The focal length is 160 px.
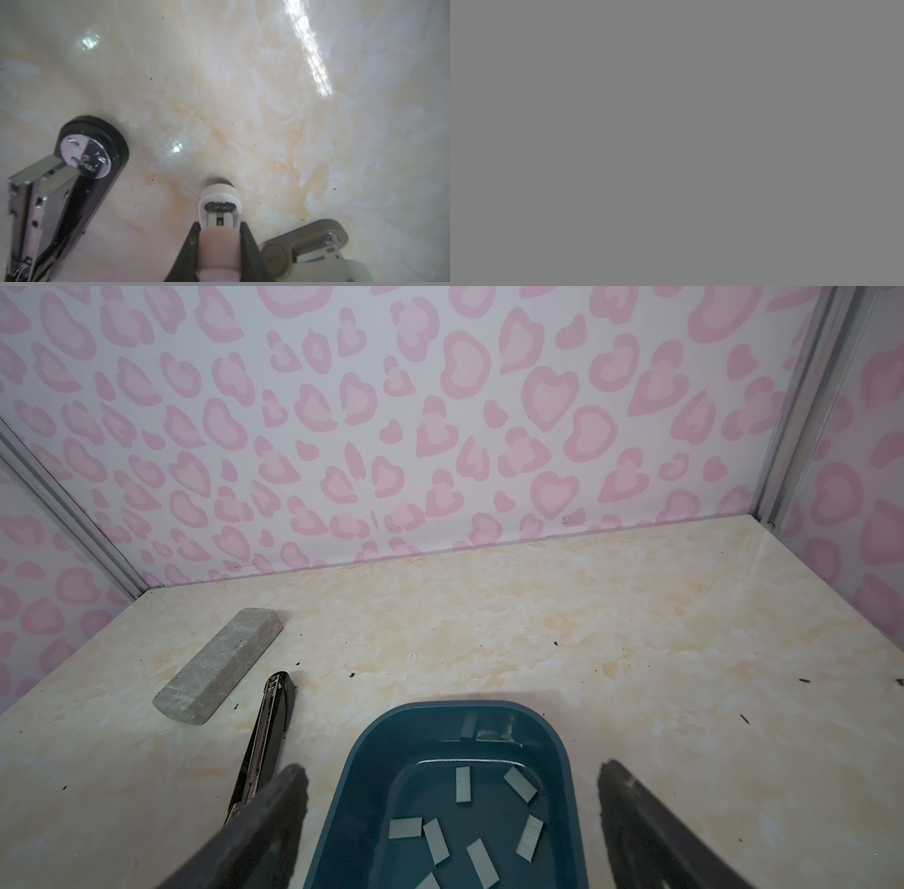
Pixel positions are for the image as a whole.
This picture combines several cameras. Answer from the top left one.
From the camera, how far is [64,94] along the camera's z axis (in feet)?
0.283

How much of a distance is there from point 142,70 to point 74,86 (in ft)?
0.130

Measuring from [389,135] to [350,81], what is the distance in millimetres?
41

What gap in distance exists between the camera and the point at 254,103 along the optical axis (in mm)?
84

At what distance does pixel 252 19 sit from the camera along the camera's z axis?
68 millimetres

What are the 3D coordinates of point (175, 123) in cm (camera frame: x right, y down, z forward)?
(-2.5, -0.9, 9.1)

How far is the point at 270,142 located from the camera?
0.306 ft

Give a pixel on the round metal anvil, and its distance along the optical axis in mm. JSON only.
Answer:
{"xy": [85, 154], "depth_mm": 91}

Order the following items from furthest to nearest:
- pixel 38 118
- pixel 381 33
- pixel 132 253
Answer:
pixel 132 253 > pixel 38 118 > pixel 381 33

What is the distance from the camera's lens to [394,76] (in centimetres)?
7.5

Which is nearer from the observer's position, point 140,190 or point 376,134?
point 376,134

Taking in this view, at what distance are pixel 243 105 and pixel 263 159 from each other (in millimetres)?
35

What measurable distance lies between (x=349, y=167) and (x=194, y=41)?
0.370 ft

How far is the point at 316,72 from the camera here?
0.249 feet

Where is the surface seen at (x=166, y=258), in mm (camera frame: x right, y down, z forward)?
(-51, 105, 152)

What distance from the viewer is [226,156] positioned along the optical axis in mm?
99

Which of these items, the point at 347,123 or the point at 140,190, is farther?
the point at 140,190

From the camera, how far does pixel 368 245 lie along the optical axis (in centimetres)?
13.0
